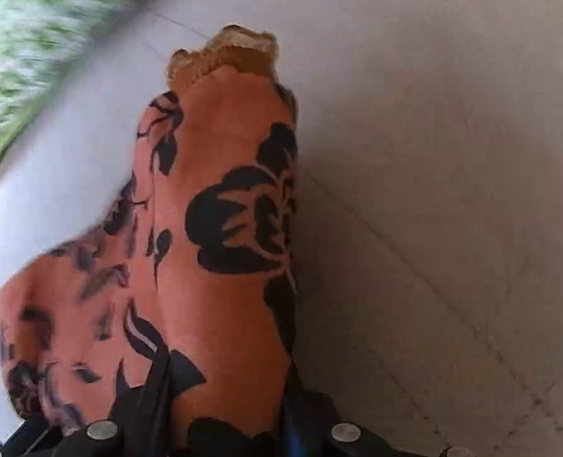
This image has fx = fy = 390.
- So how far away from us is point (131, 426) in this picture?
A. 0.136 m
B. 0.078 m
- B. 0.078 m
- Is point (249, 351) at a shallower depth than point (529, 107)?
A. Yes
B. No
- A. Yes
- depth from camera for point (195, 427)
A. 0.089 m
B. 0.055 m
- A. 0.089 m
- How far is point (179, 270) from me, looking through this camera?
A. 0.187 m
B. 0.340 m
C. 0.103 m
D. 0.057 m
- C. 0.103 m
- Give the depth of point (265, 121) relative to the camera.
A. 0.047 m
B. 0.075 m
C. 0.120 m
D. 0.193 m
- C. 0.120 m
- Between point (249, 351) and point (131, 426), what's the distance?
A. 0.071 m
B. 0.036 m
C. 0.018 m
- B. 0.036 m
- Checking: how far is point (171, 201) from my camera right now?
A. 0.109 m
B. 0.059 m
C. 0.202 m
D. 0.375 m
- A. 0.109 m
